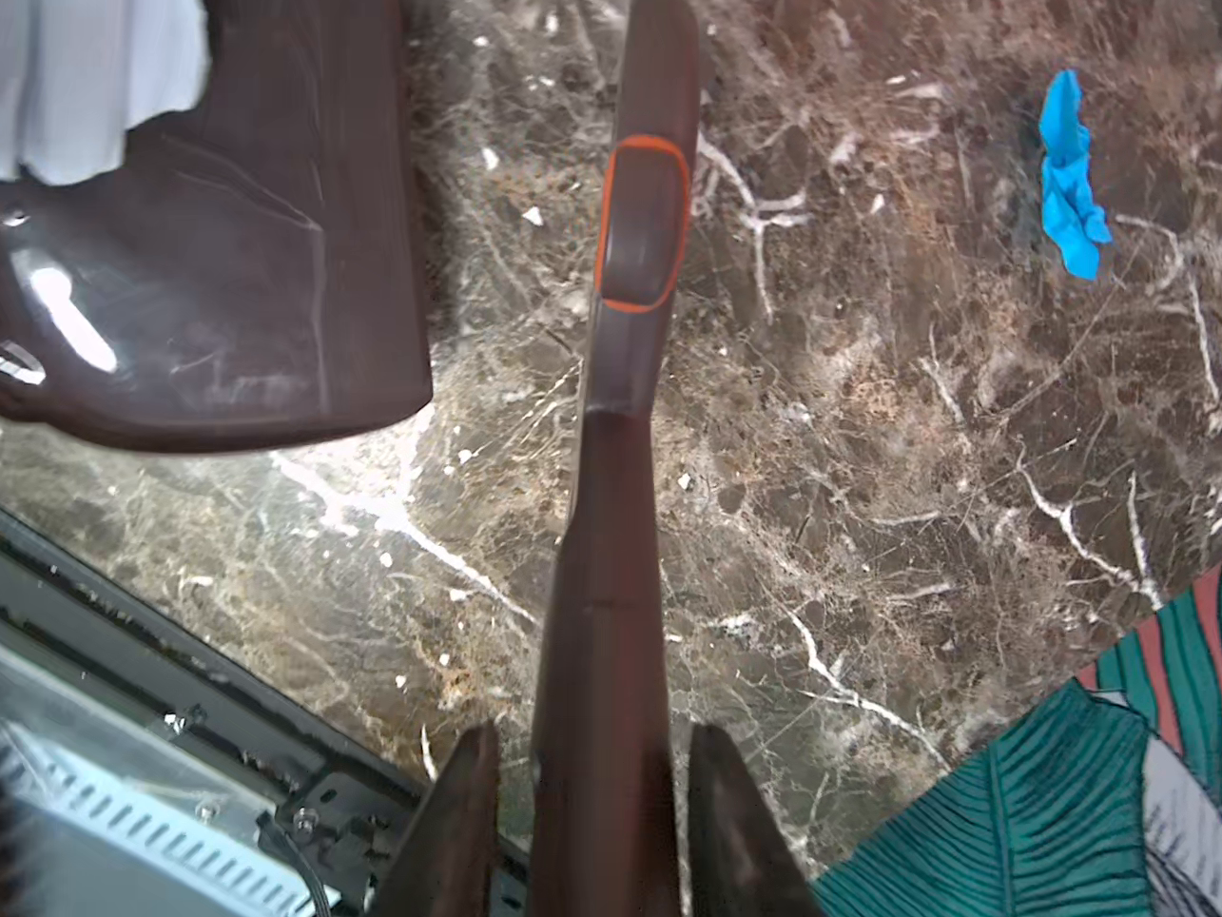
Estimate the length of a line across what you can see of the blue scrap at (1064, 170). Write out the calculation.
Real size: about 8.6 cm
Opposite edges: (1048, 90), (1087, 278)
Size in the image = sqrt((1087 - 1048)^2 + (278 - 90)^2) = 192 px
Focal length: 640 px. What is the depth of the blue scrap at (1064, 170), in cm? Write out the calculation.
Depth = focal length * real size / size in the image = 640 * 8.6 / 192 = 28.7 cm
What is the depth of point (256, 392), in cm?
25.1
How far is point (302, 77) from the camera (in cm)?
22.0
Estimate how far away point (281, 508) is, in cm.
30.6
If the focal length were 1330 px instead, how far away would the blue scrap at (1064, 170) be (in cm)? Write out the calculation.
Depth = focal length * real size / size in the image = 1330 * 8.6 / 192 = 59.6 cm
